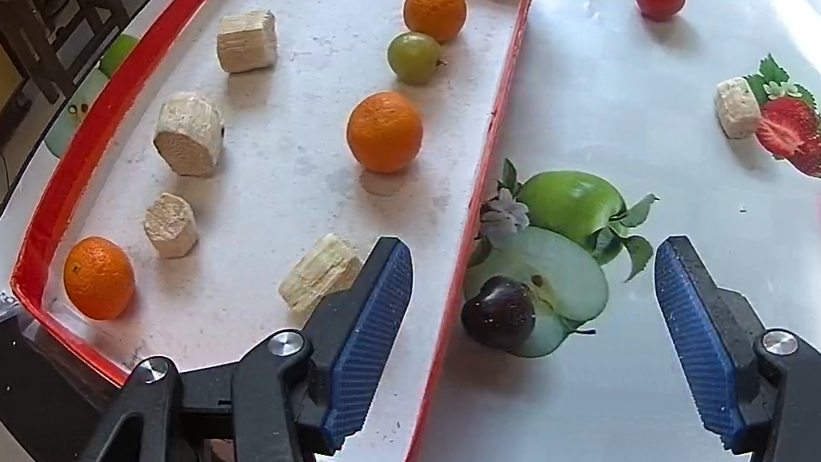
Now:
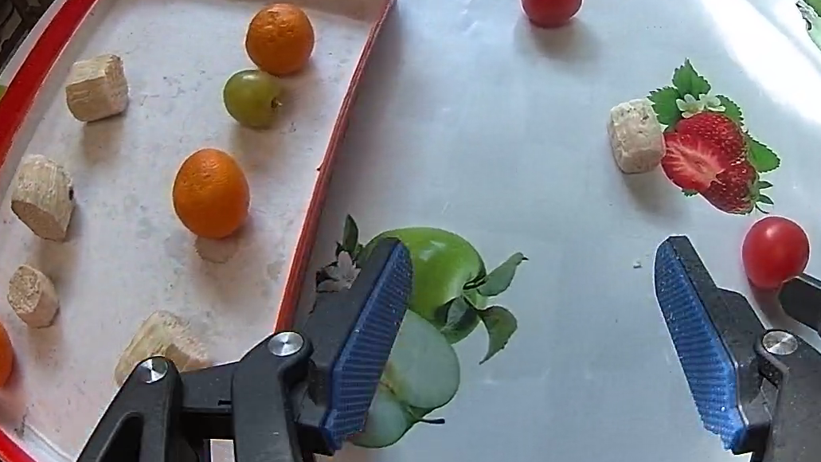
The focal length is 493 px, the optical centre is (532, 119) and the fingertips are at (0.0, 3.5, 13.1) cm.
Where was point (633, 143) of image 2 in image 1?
[738, 111]
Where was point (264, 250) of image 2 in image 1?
[430, 186]
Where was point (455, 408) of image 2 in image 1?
[604, 320]
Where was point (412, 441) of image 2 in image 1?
[566, 351]
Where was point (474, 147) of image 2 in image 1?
[608, 111]
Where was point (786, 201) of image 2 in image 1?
out of view
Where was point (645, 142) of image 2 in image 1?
[748, 110]
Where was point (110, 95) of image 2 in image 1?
[266, 46]
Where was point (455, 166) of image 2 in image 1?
[593, 124]
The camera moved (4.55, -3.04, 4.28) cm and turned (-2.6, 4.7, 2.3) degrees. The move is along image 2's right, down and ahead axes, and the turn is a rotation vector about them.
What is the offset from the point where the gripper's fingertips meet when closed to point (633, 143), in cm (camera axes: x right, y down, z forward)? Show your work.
In image 1: (738, 111)
Lens distortion: small
With the camera's turn undone = (738, 111) rotated by (2.6, -4.7, -2.3) degrees = (691, 82)
Disparity in y = 82 - 143 = -61 px
Pixels from centre = 82 - 119 = -37 px
Depth = (focal length * move down - pixels from centre * move ahead) / disparity = (493 * (-3.04) - (-37) * 4.28) / (-61) = (-1498.72 - (-158.36)) / (-61) = -1340.36 / (-61) = 22.0 cm
Right of the camera = (x - centre x) * depth / focal length = (633 - 532) * 22.0 / 493 = 4.5 cm
Down from the camera = (y - centre y) * depth / focal length = (143 - 119) * 22.0 / 493 = 1.1 cm
From the fingertips = (right, down, depth) - fingertips = (4.5, 1.1, 22.0) - (0.0, 3.5, 13.1) = (4.5, -2.4, 8.9) cm
Between the fingers? no
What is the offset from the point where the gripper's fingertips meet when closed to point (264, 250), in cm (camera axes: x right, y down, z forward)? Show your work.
In image 1: (430, 186)
Lens distortion: too large to triangulate
Estimated depth ~ 17.3 cm
Right of the camera ~ -10.8 cm
Down from the camera ~ 5.3 cm
From the fingertips = (right, down, depth) - fingertips = (-10.8, 5.3, 17.3) - (0.0, 3.5, 13.1) = (-10.8, 1.8, 4.2) cm
Between the fingers? no
